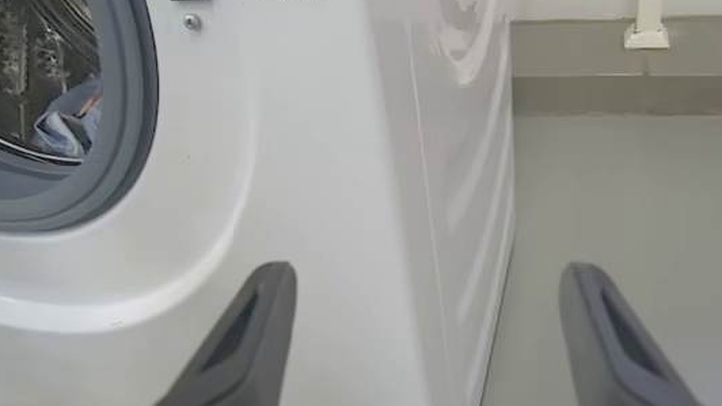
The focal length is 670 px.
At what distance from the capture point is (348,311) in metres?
0.392

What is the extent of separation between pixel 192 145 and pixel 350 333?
0.471ft

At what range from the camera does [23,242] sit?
0.479m

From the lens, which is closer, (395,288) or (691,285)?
(395,288)

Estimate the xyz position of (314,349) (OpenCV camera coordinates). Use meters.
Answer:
(-0.028, 0.092, 0.423)

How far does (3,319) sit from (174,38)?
296 millimetres

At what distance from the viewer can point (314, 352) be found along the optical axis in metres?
0.425

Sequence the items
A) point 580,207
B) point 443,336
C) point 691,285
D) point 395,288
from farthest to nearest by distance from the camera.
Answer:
point 580,207
point 691,285
point 443,336
point 395,288

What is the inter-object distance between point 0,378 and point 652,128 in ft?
2.838

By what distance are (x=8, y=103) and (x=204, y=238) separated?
28.5 centimetres

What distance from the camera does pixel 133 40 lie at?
0.344 m

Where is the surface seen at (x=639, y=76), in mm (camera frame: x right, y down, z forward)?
(422, -190, 968)

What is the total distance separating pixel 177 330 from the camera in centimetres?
45.0

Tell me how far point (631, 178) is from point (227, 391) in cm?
88.3

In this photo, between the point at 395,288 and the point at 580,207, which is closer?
the point at 395,288

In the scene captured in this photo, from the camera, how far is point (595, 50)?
104.8cm

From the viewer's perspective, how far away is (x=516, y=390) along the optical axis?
0.636m

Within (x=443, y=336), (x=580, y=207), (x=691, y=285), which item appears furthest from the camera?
(x=580, y=207)

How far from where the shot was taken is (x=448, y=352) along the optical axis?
0.465m

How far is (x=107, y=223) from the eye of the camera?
438mm

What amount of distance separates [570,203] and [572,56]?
0.315m

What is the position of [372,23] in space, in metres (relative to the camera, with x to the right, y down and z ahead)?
(0.006, -0.077, 0.285)
